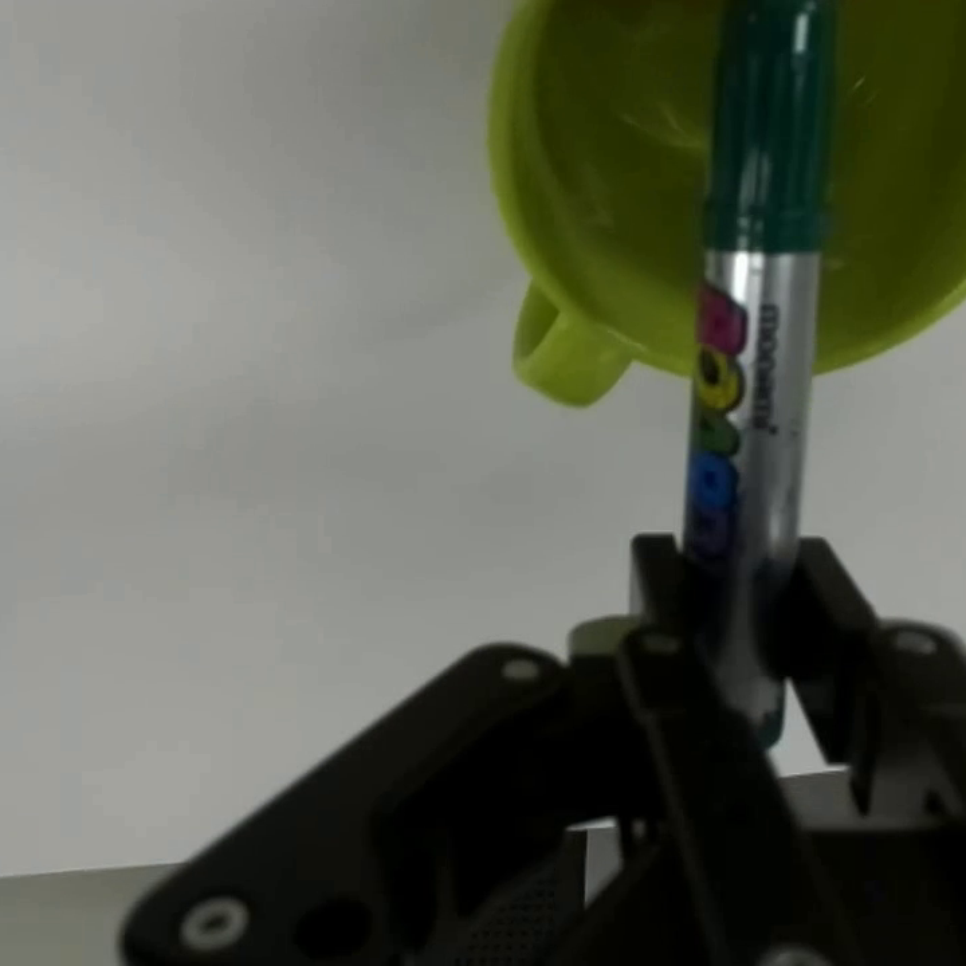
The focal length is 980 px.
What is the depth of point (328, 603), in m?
0.375
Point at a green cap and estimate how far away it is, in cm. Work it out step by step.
Pixel: (765, 212)
Endpoints: (714, 121), (829, 128)
Size in the image = sqrt((829 - 714)^2 + (128 - 121)^2) = 115 px
True size ≈ 1.6 cm
Distance = focal length * true size / size in the image = 980 * 1.6 / 115 = 13.6 cm
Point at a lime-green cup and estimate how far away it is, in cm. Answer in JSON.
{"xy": [957, 102], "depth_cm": 17.2}
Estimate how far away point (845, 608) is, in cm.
14.1
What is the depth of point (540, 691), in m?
0.117
